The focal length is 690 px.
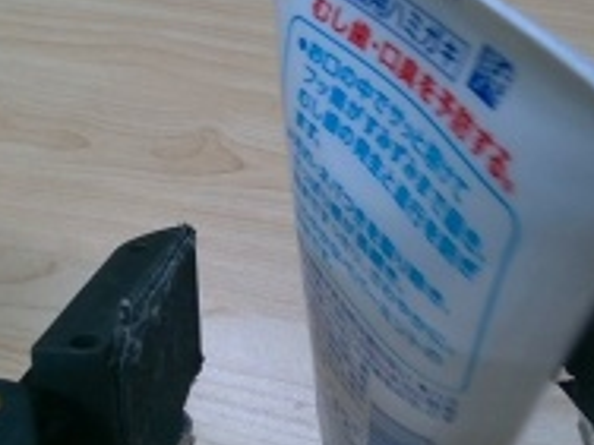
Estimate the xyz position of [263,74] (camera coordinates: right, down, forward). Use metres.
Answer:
(-0.014, -0.063, 0.298)

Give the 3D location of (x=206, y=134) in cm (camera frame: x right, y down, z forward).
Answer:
(-3.5, -3.5, 27.8)

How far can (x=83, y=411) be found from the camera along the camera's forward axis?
73mm

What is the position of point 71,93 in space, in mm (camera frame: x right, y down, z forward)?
(-97, -56, 305)

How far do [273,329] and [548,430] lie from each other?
0.283 ft

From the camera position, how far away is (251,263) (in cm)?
23.4

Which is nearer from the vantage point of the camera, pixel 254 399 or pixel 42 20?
pixel 254 399

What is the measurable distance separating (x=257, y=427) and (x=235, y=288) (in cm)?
5.0

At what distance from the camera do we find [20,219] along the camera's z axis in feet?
0.852

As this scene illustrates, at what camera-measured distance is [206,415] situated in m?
0.200

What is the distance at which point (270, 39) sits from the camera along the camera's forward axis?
12.33 inches

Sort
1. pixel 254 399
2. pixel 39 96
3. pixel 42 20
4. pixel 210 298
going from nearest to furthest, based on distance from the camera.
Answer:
pixel 254 399
pixel 210 298
pixel 39 96
pixel 42 20

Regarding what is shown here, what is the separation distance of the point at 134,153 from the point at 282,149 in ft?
0.194

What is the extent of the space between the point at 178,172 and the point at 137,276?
18.1 cm

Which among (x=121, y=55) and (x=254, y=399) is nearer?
(x=254, y=399)

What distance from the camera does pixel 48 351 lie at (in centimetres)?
7.2

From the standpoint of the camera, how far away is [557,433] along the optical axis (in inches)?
7.22

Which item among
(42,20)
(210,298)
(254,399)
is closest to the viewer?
(254,399)

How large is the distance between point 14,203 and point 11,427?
0.218 metres

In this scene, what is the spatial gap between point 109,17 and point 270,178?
14.1cm

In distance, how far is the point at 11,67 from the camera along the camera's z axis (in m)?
0.322

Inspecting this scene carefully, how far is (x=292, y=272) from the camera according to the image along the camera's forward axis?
0.751 ft
